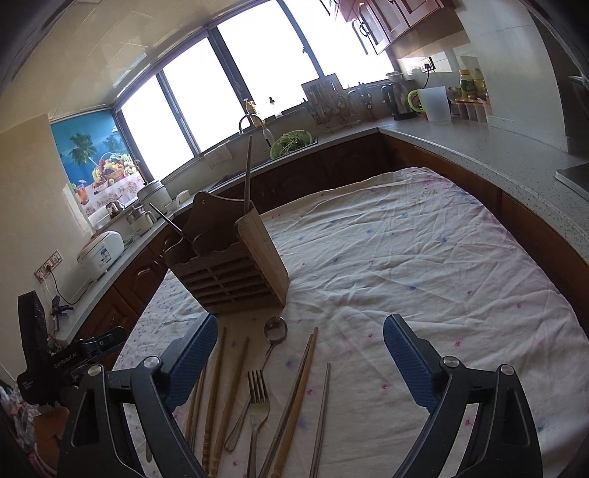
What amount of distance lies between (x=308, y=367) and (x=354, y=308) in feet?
0.30

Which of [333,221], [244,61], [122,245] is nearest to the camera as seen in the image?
[333,221]

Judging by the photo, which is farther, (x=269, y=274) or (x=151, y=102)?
(x=151, y=102)

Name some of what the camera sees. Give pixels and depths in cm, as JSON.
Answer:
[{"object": "desk", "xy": [405, 257], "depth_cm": 29.3}, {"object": "wooden holder", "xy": [228, 265], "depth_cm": 28.5}, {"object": "chopsticks", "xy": [298, 398], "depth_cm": 19.5}]

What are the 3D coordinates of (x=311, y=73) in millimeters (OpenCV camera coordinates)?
(102, -1461, 1423)

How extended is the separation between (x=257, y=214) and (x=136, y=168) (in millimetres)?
2436

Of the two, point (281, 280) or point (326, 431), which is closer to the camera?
point (326, 431)

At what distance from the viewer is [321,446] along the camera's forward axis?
0.14m

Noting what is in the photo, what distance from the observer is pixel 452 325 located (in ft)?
0.60

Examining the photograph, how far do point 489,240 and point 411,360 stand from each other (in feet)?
0.91

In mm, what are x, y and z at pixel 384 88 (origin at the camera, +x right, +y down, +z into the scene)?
(461, -888, 930)

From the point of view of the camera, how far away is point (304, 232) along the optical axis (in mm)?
474

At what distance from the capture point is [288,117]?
1.51 metres

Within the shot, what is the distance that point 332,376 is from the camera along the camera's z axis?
0.20m

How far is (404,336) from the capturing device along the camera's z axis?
0.291 feet

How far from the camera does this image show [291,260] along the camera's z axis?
0.41 meters

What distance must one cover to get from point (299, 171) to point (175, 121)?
5.012 feet

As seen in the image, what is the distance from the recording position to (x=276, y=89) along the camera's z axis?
4.989 ft
